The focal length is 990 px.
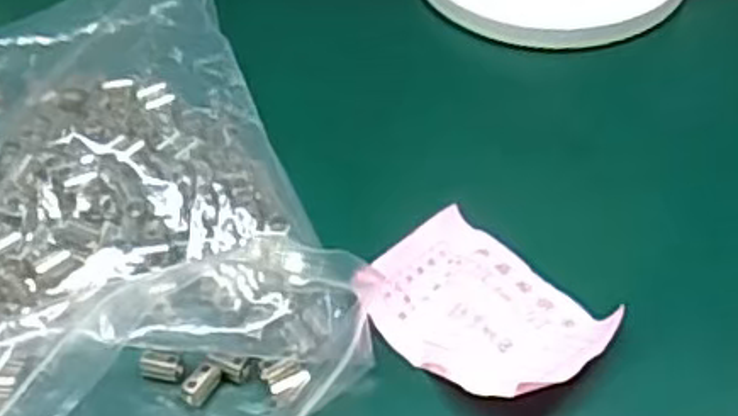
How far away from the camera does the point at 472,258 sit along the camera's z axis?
1.274ft

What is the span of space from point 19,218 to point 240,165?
93 millimetres

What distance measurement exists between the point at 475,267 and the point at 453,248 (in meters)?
0.013

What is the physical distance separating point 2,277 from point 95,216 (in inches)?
1.76

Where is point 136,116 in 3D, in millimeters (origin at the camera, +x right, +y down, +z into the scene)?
(-104, -41, 439)

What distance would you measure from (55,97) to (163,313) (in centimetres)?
13.8

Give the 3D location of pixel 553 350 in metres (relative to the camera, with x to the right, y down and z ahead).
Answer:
(0.064, 0.050, 0.349)

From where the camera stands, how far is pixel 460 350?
0.355 metres

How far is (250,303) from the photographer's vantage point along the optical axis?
1.194 feet

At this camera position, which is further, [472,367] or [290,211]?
[290,211]

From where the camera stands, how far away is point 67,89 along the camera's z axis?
0.454 meters

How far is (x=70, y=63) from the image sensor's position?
464 mm

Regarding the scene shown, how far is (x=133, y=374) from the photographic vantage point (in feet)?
1.166

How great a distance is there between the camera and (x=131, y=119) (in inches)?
17.26

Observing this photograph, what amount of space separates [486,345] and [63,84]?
234 mm

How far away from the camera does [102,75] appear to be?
460mm

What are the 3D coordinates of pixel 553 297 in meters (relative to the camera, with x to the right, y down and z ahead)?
(0.069, 0.034, 0.376)

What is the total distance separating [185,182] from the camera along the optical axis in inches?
16.08

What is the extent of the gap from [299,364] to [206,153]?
0.116 m
